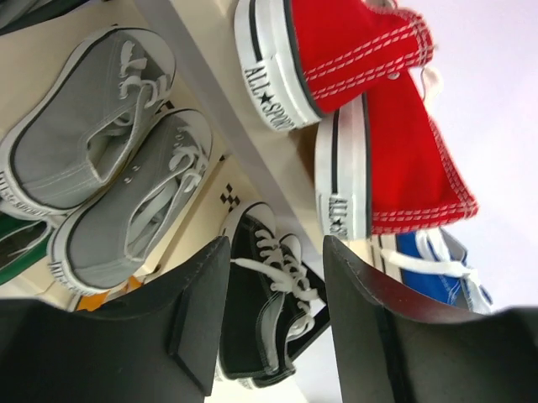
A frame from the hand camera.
Which way, leftward or rightward in the camera's view, must the red shoe at (313, 54) be slid to knock into the blue shoe at (426, 259)?
rightward
A list sorted from nearest to farthest from the camera puts the red shoe at (313, 54) before the blue shoe at (426, 259). Is that order wrong or correct?
correct
Imagine walking toward the camera from a point far beyond both objects along its line of sight. Which would you reach second, the red shoe at (313, 54) or the blue shoe at (426, 259)?
the red shoe
To swap the places of the red shoe at (313, 54) and the blue shoe at (426, 259), which way in the image must the red shoe at (313, 54) move, left or right?
right
